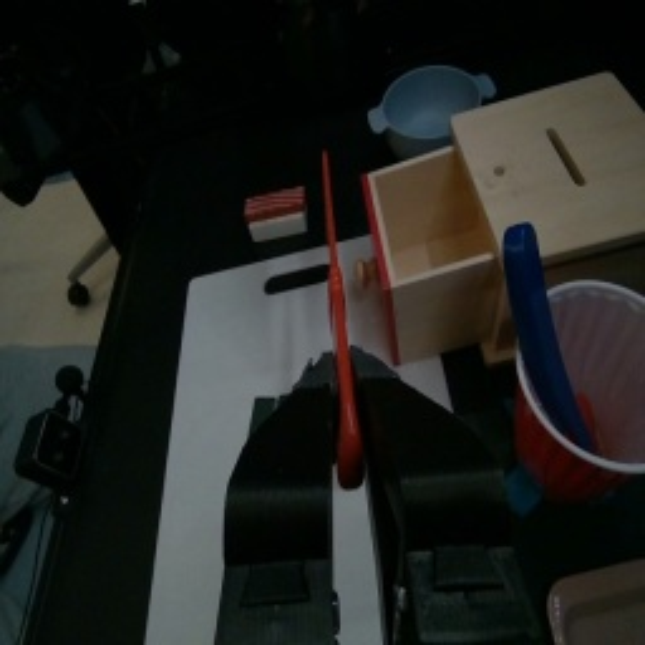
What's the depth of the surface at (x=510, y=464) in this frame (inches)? 13 inches
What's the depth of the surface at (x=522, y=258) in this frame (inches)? 9 inches
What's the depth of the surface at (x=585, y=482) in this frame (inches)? 9 inches
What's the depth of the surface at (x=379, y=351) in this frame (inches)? 15 inches
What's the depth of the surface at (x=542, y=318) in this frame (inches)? 9 inches
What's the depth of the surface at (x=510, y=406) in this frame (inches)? 14 inches
